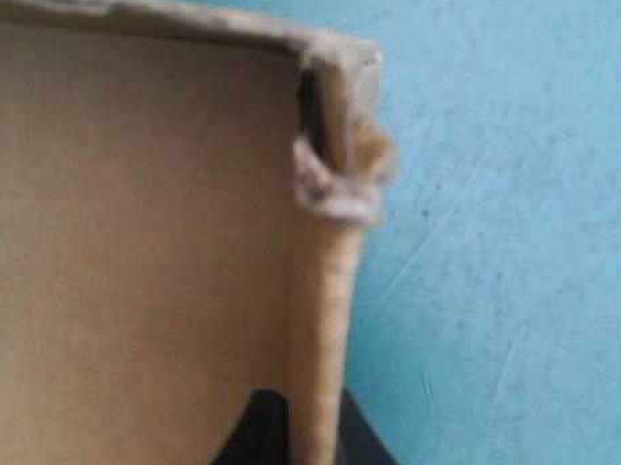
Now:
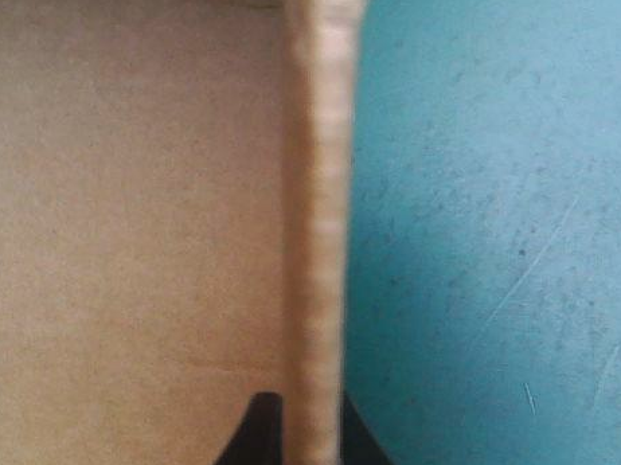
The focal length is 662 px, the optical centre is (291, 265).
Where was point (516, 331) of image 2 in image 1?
[415, 308]
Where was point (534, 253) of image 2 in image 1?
[438, 215]
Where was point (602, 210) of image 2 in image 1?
[516, 166]
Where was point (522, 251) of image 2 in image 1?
[425, 212]
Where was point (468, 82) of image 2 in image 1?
out of view
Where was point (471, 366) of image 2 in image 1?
[361, 350]
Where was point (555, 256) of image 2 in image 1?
[462, 218]
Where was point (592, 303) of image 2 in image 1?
[499, 275]
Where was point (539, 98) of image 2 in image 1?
[451, 21]
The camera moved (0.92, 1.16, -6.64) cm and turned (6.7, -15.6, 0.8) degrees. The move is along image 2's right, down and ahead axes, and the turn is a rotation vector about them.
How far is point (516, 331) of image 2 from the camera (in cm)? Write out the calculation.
Same point in image 1: (415, 308)
Lens distortion: small
Without the rotation = (415, 308) rotated by (-6.7, 15.6, -0.8) degrees = (622, 392)
Disparity in x = 622 − 516 = 106 px
Pixels from centre = 622 − 291 = 331 px
Depth = (focal length × move right − pixels from centre × move ahead) ÷ disparity = (662 × 0.92 − 331 × (-6.64)) ÷ 106 = (609.04 − (-2197.84)) ÷ 106 = 2806.88 ÷ 106 = 26.5 cm
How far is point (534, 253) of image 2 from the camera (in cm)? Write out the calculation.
Same point in image 1: (438, 215)
Lens distortion: small
Without the rotation = (438, 215) rotated by (-6.7, 15.6, -0.8) degrees = (644, 288)
Disparity in x = 644 − 534 = 110 px
Pixels from centre = 644 − 291 = 353 px
Depth = (focal length × move right − pixels from centre × move ahead) ÷ disparity = (662 × 0.92 − 353 × (-6.64)) ÷ 110 = (609.04 − (-2343.92)) ÷ 110 = 2952.96 ÷ 110 = 26.8 cm
